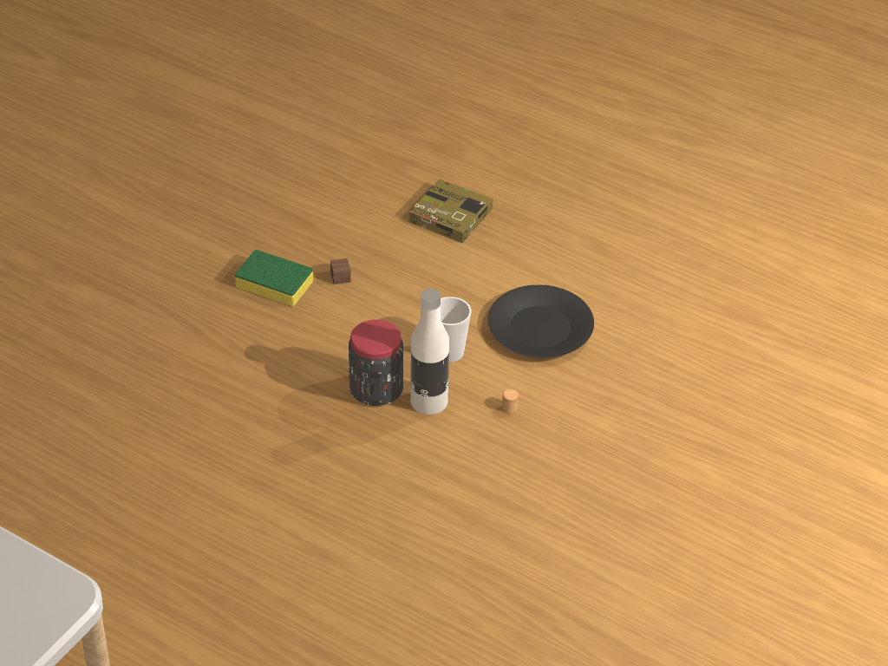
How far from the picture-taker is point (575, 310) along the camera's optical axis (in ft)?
10.979

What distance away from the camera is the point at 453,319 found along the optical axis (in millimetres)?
3270

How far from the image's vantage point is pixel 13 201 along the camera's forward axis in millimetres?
3548

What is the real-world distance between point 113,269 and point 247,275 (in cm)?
24.2

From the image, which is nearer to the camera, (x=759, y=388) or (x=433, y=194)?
(x=759, y=388)

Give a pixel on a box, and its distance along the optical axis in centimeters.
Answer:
[450, 211], 350.7 centimeters

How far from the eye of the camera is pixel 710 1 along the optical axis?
4035 millimetres

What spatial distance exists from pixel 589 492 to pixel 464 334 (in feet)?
1.153

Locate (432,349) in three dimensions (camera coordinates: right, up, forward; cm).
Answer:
(-1.8, -2.6, 308.5)

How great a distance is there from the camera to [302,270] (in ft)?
11.096

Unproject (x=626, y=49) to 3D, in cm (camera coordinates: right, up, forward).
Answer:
(35.9, 55.6, 390.9)

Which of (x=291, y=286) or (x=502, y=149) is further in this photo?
(x=502, y=149)

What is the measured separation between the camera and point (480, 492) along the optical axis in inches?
120.57

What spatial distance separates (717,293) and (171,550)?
1050 mm

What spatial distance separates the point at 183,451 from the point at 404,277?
1.755 feet

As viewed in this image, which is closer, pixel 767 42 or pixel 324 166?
pixel 324 166

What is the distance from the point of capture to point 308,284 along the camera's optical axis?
3.387m

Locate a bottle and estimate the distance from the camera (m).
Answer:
(429,357), 3.095 m

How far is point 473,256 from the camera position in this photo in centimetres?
346.0
